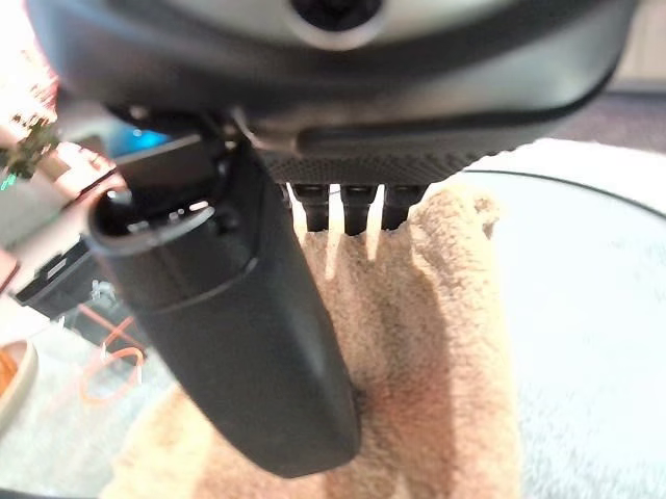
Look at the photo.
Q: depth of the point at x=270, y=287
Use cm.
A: Estimated at 6.4 centimetres.
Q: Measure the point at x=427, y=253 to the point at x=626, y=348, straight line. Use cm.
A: My estimate is 8.2 centimetres.
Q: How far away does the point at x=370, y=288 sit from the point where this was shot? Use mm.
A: I'd estimate 142 millimetres.
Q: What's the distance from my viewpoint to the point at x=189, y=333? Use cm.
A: Depth: 6.2 centimetres.
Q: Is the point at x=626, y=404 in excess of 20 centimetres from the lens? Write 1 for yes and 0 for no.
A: 0
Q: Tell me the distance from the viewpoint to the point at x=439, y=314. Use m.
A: 0.130 metres from the camera.
